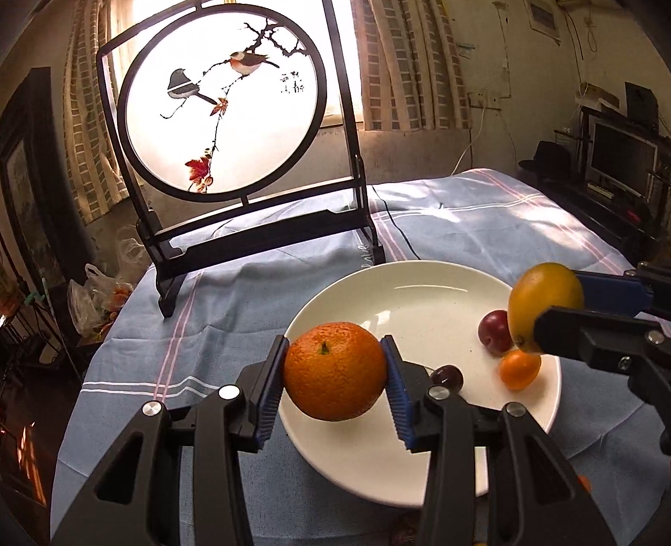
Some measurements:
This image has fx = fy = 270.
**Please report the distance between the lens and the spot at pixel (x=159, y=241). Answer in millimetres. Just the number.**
355

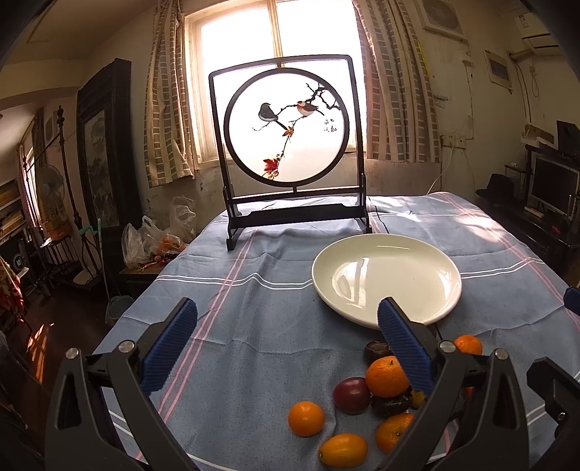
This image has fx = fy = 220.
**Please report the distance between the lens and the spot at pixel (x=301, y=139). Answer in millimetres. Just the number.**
493

